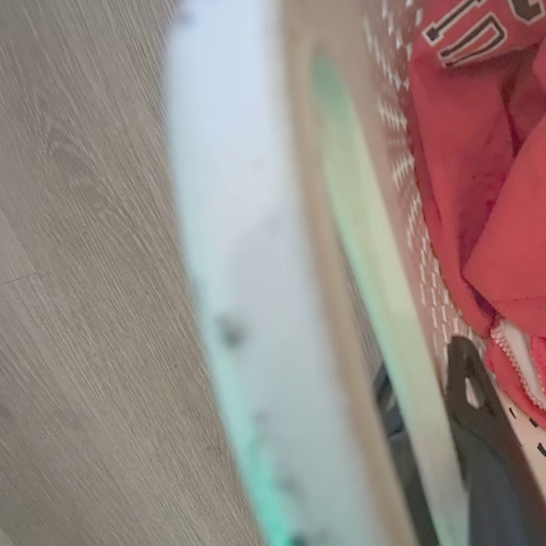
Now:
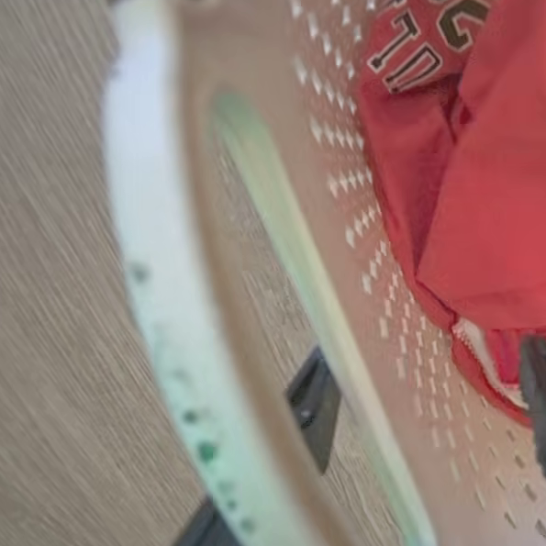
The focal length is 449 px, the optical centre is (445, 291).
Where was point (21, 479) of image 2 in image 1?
[109, 176]
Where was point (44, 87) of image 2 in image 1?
out of view
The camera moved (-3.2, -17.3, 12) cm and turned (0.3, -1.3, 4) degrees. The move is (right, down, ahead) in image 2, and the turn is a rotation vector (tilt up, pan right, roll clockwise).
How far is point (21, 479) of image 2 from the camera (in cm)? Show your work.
Same point in image 1: (109, 176)
Lens distortion: too large to triangulate
Depth by eye ≈ 23.3 cm
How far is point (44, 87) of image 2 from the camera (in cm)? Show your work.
Same point in image 1: out of view, so can't triangulate
Depth by eye ≈ 18.8 cm
